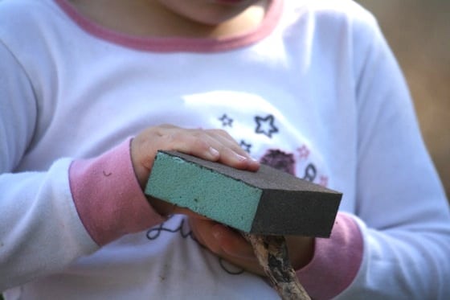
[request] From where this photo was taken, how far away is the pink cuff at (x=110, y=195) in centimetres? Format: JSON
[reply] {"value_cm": 86.2}
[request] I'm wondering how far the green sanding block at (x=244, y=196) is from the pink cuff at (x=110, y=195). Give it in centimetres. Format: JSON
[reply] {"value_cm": 13.9}
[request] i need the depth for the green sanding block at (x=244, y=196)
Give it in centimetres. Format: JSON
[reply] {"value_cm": 75.1}
